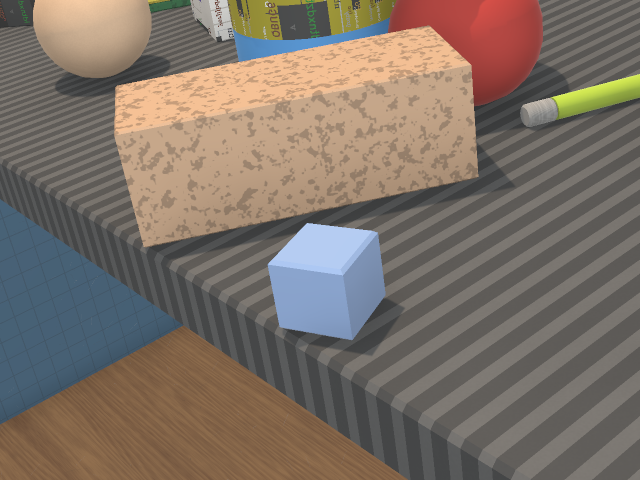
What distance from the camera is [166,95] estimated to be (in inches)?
14.55

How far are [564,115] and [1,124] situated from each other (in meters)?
0.297

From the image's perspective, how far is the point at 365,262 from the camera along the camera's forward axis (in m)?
0.294

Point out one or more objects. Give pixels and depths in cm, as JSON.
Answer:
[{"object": "block", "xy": [328, 280], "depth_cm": 28.4}]

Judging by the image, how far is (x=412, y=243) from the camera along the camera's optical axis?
0.340 m

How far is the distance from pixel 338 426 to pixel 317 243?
0.191 feet

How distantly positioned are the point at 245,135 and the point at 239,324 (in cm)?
7.3

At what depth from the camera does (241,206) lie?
0.364m

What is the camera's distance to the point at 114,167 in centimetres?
43.9

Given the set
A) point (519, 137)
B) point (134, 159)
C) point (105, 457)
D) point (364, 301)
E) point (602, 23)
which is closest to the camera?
point (364, 301)

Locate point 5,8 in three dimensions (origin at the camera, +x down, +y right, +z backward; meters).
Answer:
(-0.168, -0.228, -0.687)

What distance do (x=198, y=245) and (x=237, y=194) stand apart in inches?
0.97

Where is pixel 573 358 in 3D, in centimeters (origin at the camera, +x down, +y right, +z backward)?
(3.4, 7.3, -27.1)

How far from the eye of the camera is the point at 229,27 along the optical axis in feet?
1.925

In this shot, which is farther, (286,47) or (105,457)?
(105,457)

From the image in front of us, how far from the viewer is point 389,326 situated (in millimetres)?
297

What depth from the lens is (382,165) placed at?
0.367 m
